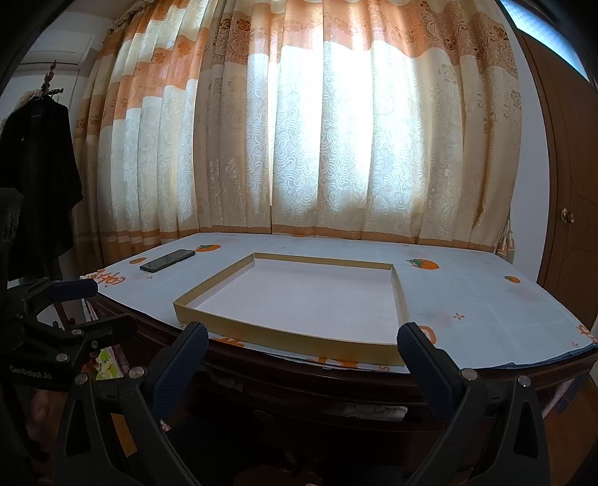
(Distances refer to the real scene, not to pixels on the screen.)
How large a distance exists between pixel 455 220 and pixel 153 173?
1123 mm

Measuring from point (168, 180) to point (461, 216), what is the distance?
3.428 ft

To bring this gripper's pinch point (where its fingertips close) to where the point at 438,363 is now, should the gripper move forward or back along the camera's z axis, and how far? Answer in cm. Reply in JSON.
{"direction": "back", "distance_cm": 6.5}

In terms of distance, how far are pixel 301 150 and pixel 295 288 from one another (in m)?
0.456

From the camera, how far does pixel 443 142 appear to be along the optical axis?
49.9cm

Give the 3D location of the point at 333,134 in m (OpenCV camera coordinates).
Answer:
(0.088, -0.358, 0.588)

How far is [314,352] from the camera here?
0.705ft

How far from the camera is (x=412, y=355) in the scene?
0.083m

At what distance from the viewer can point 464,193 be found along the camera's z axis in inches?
20.94

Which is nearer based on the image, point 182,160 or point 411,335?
point 411,335

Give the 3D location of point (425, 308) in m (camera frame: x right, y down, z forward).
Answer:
(0.181, 0.072, 0.296)

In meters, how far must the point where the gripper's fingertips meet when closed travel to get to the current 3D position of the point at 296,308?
0.189

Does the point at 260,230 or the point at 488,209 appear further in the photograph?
the point at 260,230

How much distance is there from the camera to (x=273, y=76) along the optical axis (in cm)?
57.7

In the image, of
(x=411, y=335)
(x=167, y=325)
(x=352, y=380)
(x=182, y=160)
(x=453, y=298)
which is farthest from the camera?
(x=182, y=160)

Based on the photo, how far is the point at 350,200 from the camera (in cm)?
66.3

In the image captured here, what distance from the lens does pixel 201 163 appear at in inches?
28.57

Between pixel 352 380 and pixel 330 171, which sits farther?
pixel 330 171

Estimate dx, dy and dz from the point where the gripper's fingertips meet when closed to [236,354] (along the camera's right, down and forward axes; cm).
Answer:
(-7.2, 6.6, 9.3)

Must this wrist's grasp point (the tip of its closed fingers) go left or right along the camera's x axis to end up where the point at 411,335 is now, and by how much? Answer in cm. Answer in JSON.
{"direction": "right", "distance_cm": 4.6}

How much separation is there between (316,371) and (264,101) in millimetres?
748

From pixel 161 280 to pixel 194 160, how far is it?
1.772ft

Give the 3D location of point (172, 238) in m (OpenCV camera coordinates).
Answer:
(-0.539, -0.084, 0.835)

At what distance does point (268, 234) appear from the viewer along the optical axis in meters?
0.766

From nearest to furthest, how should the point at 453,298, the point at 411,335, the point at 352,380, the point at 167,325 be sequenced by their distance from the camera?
the point at 411,335 < the point at 352,380 < the point at 167,325 < the point at 453,298

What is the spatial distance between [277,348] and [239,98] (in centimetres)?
77.3

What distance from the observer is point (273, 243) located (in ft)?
2.193
